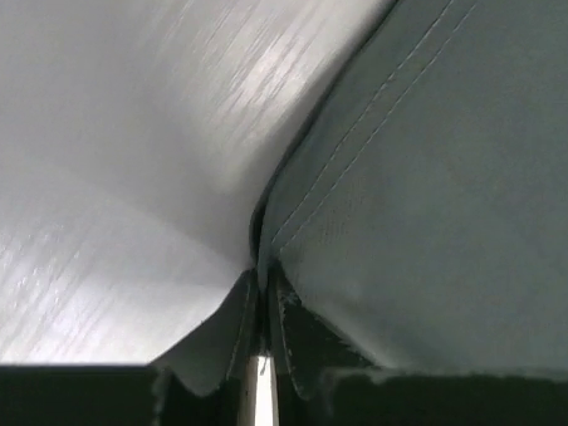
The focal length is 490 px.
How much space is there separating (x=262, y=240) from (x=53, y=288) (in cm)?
5.8

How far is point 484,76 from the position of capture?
0.13 m

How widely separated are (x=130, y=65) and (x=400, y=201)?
0.258 ft

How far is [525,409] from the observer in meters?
0.03

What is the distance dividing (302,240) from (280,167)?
0.078 feet

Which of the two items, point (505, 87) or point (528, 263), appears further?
point (528, 263)

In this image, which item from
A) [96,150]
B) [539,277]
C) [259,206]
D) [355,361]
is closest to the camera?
[355,361]

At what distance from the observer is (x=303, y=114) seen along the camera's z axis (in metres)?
0.12

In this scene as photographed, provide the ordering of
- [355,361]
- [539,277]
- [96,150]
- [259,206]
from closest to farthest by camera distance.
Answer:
[355,361]
[96,150]
[259,206]
[539,277]

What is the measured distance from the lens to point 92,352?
14.4 cm

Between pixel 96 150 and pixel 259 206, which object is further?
pixel 259 206

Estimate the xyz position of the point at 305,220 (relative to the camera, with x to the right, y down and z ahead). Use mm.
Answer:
(6, 2, 140)

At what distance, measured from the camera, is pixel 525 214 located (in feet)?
0.48

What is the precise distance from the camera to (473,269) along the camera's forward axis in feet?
0.49

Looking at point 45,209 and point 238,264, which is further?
point 238,264

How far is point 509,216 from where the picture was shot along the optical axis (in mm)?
146

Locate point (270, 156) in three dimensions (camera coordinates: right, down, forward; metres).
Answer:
(-0.004, -0.014, 0.127)

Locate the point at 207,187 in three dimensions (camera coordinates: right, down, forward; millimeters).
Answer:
(-20, -6, 126)

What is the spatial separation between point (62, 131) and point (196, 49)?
0.116ft

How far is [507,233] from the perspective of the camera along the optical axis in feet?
0.48

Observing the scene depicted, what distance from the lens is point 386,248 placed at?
14.4 cm
